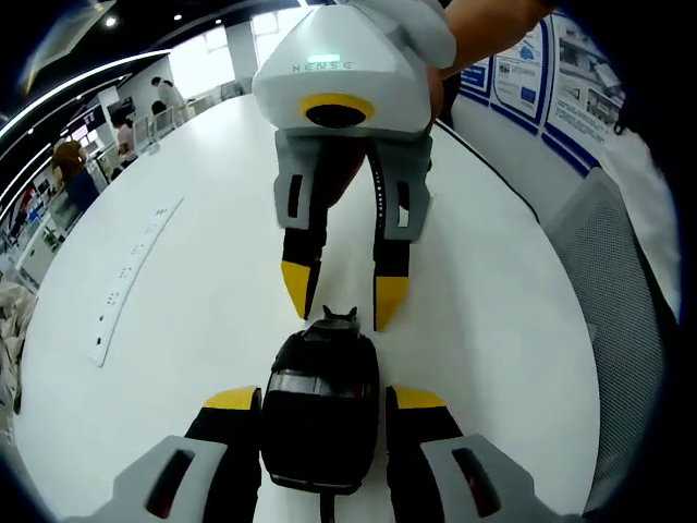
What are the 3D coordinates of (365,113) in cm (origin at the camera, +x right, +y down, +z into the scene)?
(1.2, -6.2, 7.1)

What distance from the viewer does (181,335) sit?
17.3 cm

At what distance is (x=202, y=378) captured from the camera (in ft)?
0.49

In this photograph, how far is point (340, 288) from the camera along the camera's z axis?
7.69 inches

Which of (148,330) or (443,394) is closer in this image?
(443,394)

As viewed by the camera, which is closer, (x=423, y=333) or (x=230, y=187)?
(x=423, y=333)

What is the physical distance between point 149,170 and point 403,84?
74.8 cm

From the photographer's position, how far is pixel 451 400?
13.4 cm

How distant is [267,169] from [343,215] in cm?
18.0

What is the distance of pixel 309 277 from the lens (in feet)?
0.49

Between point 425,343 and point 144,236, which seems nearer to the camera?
point 425,343

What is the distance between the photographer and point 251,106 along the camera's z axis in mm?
786

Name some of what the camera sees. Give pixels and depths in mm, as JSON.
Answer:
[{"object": "case", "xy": [320, 414], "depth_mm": 64}]

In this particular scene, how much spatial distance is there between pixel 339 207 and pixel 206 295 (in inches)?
6.86

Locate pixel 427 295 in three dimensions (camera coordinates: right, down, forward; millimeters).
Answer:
(80, 17, 186)

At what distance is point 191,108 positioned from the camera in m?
2.58

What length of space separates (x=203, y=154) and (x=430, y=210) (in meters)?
0.52

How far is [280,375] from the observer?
76 mm
